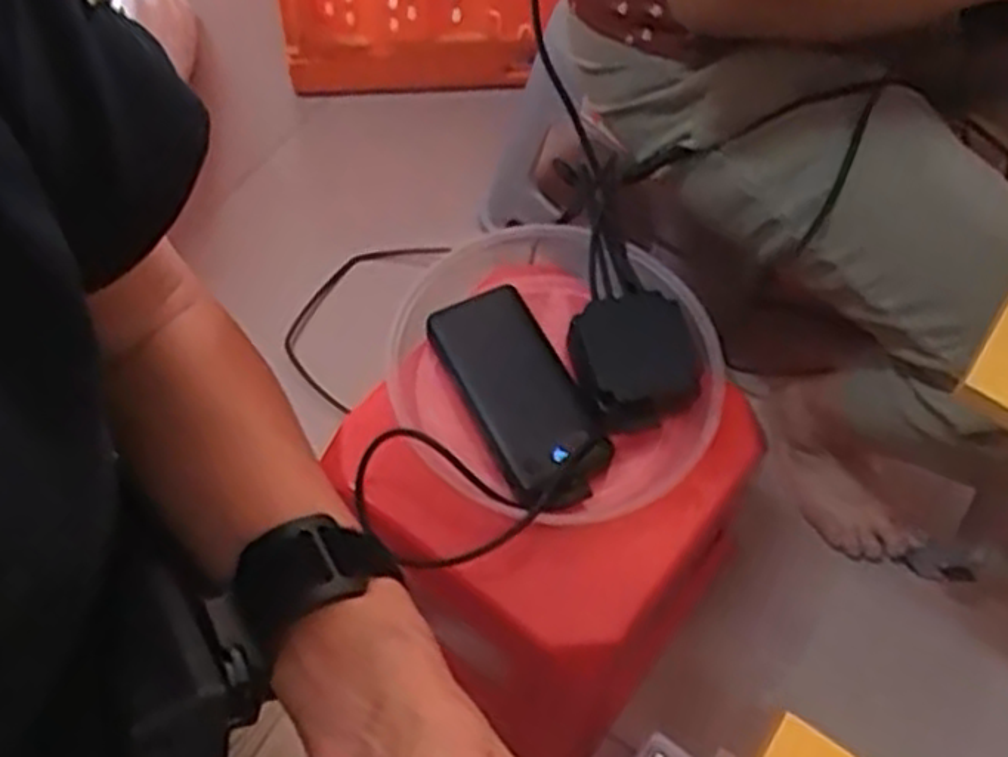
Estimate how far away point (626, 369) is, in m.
0.681
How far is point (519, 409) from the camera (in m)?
0.680
